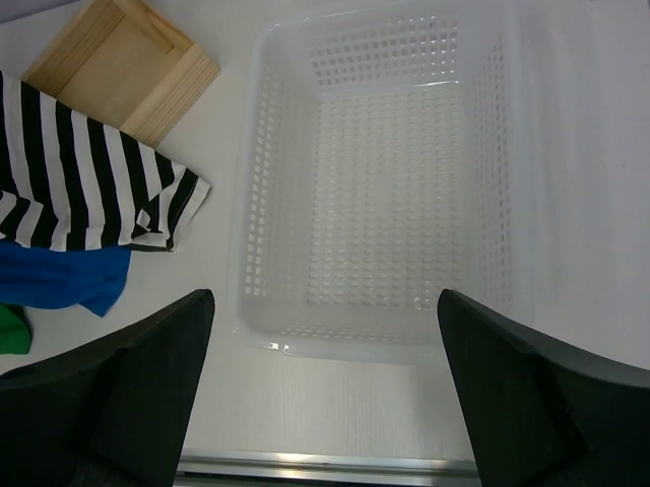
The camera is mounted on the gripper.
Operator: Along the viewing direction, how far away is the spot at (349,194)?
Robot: Depth: 469 mm.
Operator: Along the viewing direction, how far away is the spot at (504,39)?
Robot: Depth: 354 mm.
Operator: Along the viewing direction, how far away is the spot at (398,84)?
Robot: Depth: 473 mm.
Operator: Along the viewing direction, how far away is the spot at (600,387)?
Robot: Depth: 62 mm.
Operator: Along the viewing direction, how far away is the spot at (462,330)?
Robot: Depth: 125 mm.
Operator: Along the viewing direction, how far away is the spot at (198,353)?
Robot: Depth: 134 mm.
